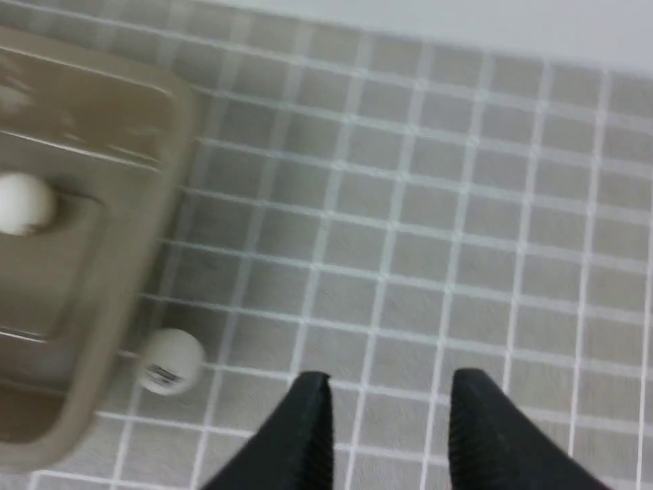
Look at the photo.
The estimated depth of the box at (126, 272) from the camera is 337 millimeters.
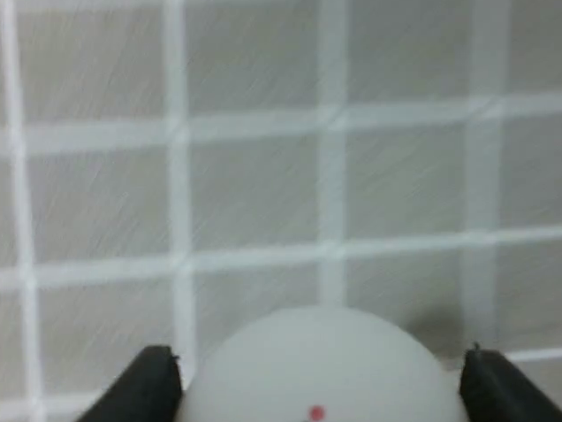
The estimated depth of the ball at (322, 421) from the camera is 95 millimeters.
